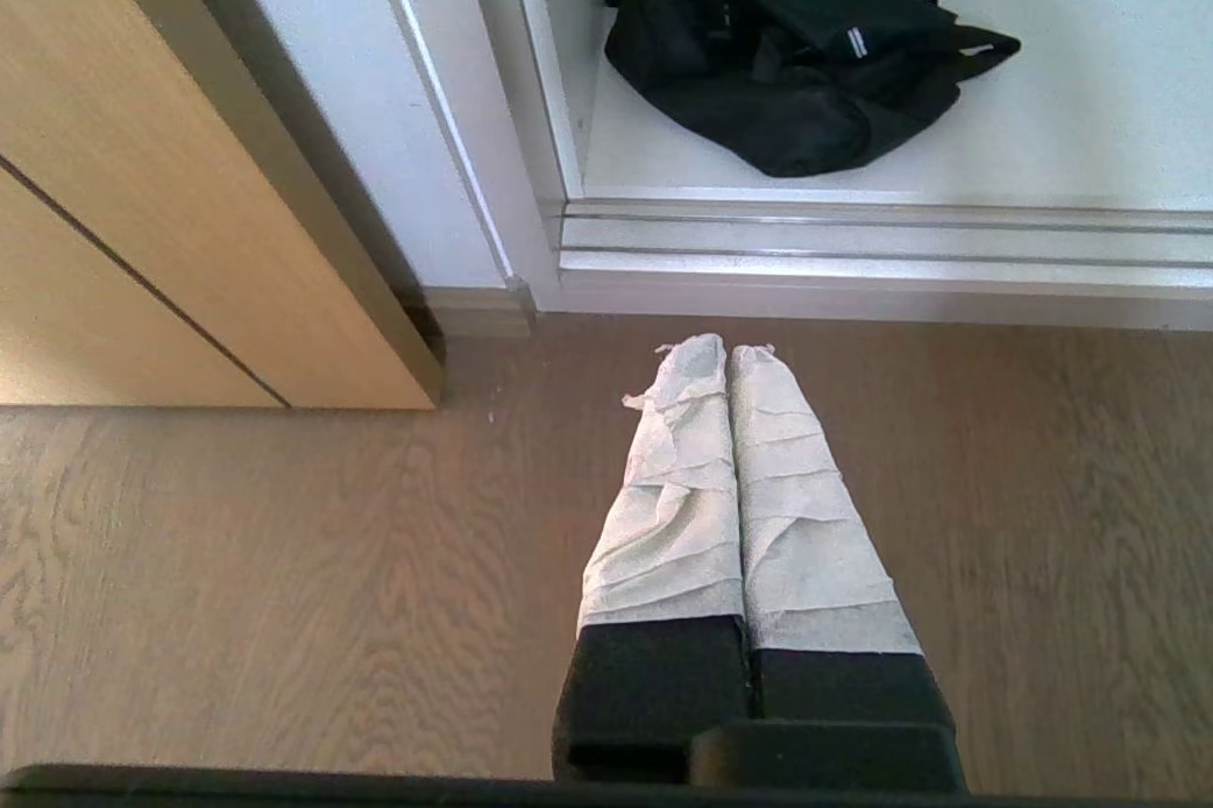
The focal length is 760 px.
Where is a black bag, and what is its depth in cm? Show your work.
Position in the image: (802, 64)
Opposite edges: (621, 73), (981, 73)
Size in pixels = 981 - 621 = 360 px
Physical size ≈ 39.3 cm
Distance from the camera = focal length · physical size / size in pixels = 760 · 39.3 / 360 = 83.0 cm
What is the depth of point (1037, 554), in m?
0.701
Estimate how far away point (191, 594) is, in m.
0.738
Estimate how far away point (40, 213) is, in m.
0.480
